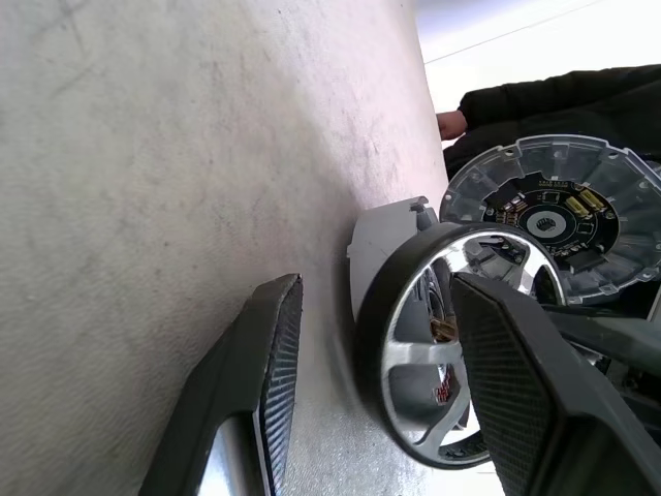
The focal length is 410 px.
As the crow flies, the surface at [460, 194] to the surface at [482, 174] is 1.1 cm.
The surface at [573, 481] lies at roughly 5.7 cm from the camera.
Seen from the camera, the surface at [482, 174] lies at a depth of 13.6 cm.
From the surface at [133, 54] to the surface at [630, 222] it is 14.0 cm.
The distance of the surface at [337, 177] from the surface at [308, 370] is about 7.1 cm.
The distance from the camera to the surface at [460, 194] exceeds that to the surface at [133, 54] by 7.0 cm.
